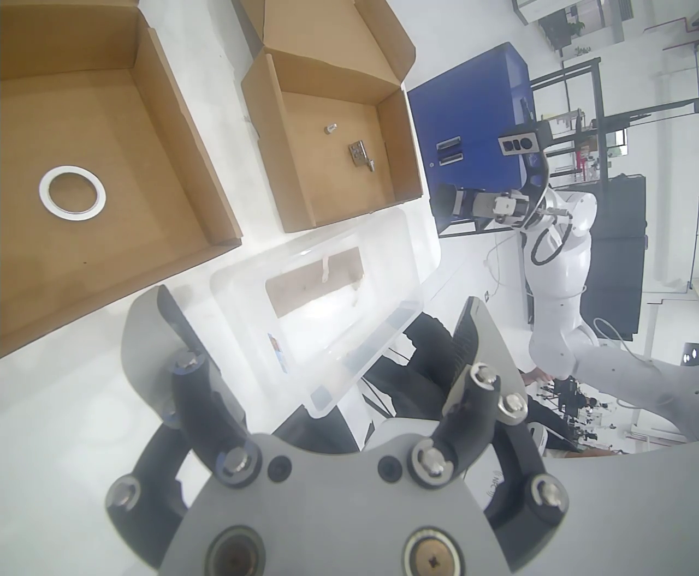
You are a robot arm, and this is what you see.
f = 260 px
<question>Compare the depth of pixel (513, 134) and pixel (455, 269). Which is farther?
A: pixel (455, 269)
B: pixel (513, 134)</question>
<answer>A</answer>
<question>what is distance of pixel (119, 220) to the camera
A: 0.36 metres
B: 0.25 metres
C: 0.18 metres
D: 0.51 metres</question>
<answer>B</answer>
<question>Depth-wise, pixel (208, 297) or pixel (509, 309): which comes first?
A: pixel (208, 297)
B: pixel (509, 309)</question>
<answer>A</answer>
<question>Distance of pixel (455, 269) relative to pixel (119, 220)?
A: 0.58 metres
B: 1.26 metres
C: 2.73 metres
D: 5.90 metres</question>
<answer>C</answer>
